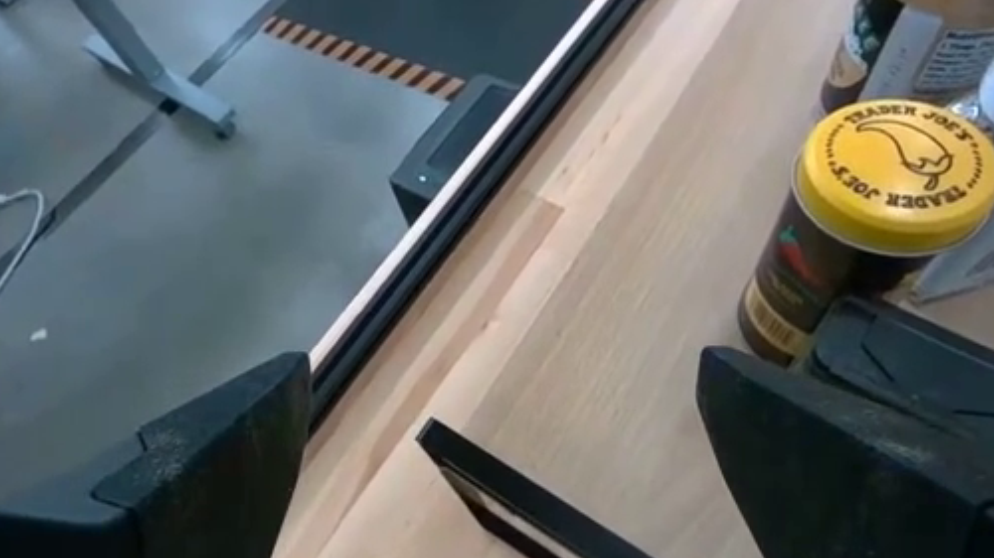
Along where the gripper points, the separation between its tips and the yellow-lidded jar @ x=865, y=227 is 7 cm.
Compared with the fingertips, the yellow-lidded jar @ x=865, y=227 sits off to the side by 10 cm right.
